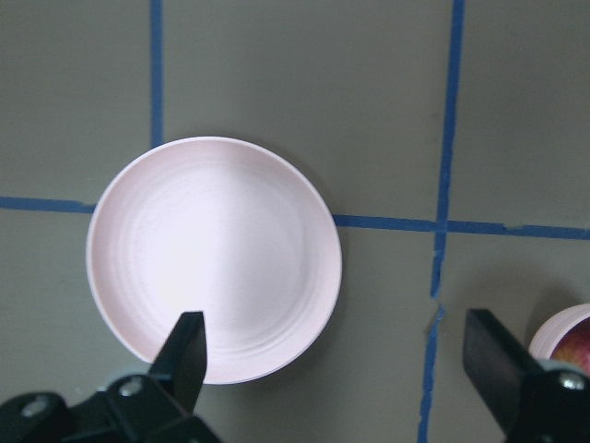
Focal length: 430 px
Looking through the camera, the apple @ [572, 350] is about 34.0 cm away.
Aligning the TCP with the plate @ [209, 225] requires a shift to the left.
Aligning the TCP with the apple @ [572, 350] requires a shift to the right.
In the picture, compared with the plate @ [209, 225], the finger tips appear lower.
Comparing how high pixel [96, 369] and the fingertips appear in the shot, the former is lower.
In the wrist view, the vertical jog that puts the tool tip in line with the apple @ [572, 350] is 10.0 cm down.
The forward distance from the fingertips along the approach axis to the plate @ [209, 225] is 19.8 cm.
